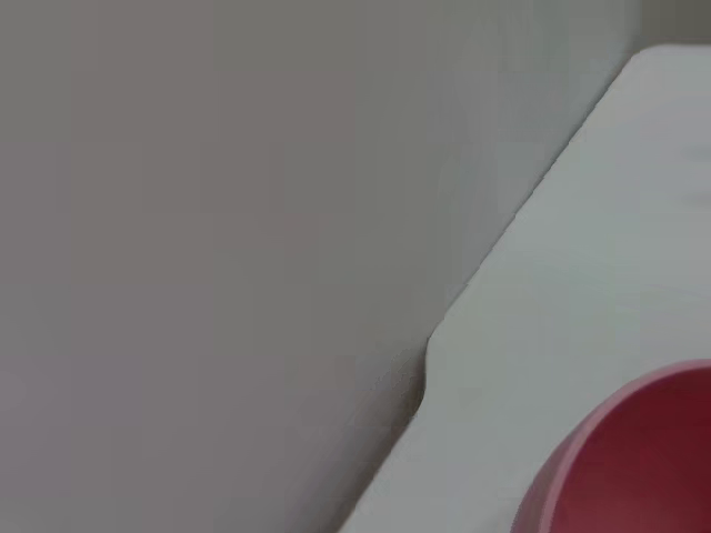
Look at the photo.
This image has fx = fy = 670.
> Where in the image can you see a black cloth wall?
not in view
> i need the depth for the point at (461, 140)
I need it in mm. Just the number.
429
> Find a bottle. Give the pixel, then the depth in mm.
no bottle in this image
